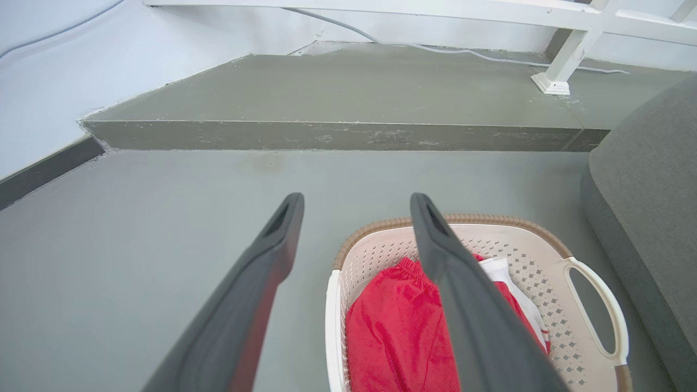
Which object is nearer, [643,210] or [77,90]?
[643,210]

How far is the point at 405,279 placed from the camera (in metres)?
0.345

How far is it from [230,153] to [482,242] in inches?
19.15

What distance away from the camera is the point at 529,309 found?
336mm

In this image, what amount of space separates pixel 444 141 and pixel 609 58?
711 mm

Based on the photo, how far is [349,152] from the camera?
0.569m

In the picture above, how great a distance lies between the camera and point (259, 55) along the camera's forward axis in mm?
652

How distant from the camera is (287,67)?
62.5cm

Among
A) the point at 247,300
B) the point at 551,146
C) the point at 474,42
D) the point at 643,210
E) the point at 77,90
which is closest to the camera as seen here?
the point at 247,300

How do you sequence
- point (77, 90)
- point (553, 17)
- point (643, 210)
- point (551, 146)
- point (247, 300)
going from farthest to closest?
point (551, 146) > point (553, 17) > point (77, 90) > point (643, 210) > point (247, 300)

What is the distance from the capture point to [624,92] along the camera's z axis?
0.668m

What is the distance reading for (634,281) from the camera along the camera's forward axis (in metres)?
0.363

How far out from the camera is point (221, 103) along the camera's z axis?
1.726 feet

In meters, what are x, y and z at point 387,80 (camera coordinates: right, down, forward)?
(0.093, -0.247, 0.616)

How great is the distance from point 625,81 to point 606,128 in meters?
0.312

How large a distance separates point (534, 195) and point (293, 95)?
0.533 metres

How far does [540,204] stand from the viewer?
51.3 cm

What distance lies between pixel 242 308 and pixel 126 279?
1.527 ft

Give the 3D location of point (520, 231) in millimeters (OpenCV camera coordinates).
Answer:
(219, 56, 332)

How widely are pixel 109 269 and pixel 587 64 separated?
4.052 feet

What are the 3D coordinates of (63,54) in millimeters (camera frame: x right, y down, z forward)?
(-454, -213, 394)

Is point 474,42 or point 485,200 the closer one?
point 485,200

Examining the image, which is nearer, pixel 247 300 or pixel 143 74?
pixel 247 300
